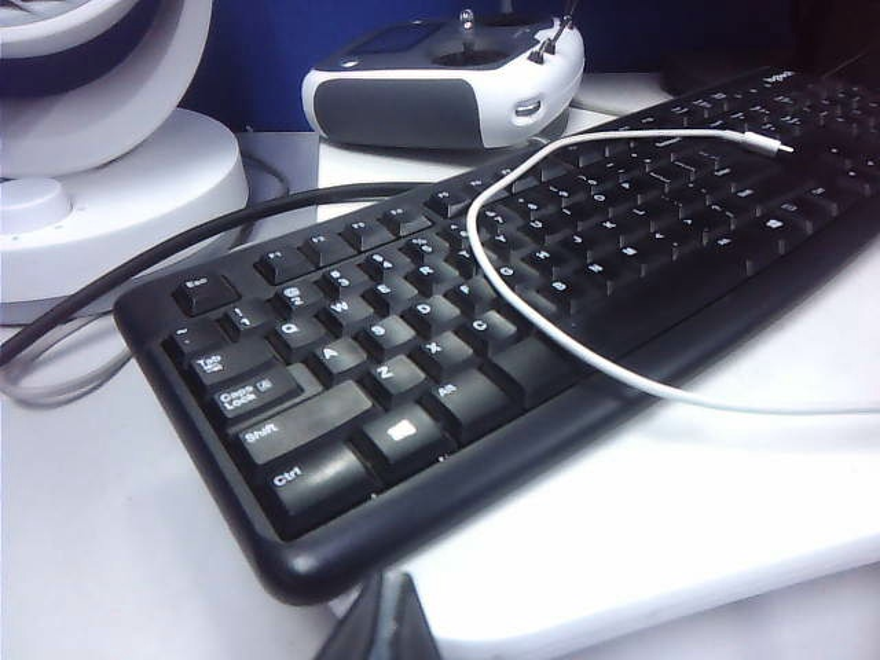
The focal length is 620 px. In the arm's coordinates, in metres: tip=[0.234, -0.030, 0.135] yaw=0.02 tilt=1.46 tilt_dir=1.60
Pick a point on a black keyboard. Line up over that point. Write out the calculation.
Black keyboard: at (413, 358)
Spot straight below the gripper: below the picture
Gap right in the picture ≈ -0.005 m
Gap up in the picture ≈ 0.101 m
Picture right, in the arm's axes = (cos(yaw), sin(yaw)) = (cos(0.02), sin(0.02)) = (1.000, 0.020)
Picture up, in the arm's axes = (-sin(yaw), cos(yaw)) = (-0.020, 1.000)
Move = gap right * picture right + gap up * picture up = -0.005 * (1.000, 0.020) + 0.101 * (-0.020, 1.000) = (-0.007, 0.101) m
New position = tip + move = (0.234, -0.030) + (-0.007, 0.101) = (0.227, 0.071) m
Distance to move = sqrt((-0.007)^2 + 0.101^2) = 0.101 m
Lined up to begin with (within 0.02 m)? 0.101 >= 0.02, so no
